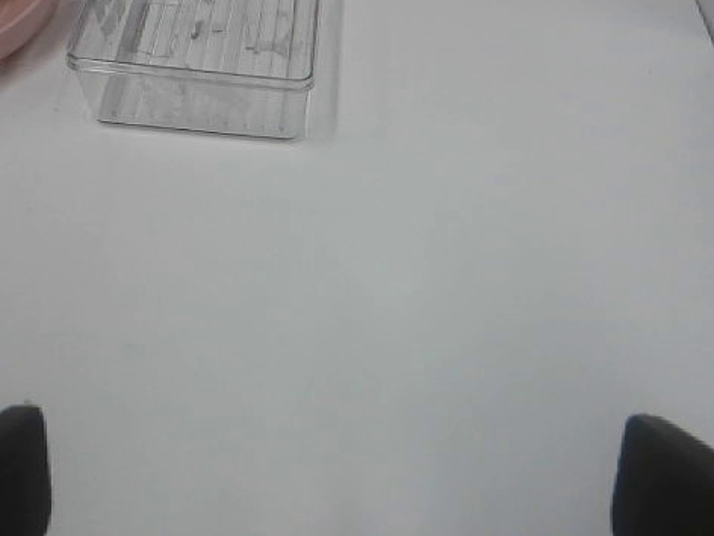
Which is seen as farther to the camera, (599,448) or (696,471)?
(599,448)

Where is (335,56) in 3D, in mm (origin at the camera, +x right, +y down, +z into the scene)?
(-14, -137, 491)

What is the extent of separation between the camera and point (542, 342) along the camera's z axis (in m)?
0.38

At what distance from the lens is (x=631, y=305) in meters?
0.40

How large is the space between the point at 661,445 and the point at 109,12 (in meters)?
0.43

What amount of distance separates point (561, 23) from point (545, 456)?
0.32 m

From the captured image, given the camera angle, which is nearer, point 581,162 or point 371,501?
point 371,501

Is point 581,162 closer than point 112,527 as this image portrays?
No

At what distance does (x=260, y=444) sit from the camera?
0.34 metres

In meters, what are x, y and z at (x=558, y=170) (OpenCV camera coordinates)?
(0.120, -0.058, 0.454)

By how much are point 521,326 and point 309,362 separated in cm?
11.1

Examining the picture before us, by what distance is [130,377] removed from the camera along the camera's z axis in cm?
34.7

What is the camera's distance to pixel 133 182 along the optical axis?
413mm

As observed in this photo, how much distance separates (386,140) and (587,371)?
0.580 ft

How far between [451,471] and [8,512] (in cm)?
26.0

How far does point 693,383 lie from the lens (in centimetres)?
38.1

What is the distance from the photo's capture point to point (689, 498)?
10.2cm

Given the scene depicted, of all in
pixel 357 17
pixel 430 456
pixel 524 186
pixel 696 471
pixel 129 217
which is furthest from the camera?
pixel 357 17

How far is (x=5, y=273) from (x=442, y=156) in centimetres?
24.7

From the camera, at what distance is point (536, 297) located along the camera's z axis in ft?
1.31

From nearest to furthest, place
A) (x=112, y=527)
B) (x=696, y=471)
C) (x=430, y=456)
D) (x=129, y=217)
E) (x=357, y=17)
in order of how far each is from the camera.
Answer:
(x=696, y=471)
(x=112, y=527)
(x=430, y=456)
(x=129, y=217)
(x=357, y=17)

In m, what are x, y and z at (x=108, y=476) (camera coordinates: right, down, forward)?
(-0.106, 0.088, 0.321)

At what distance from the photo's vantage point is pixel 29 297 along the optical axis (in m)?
0.36
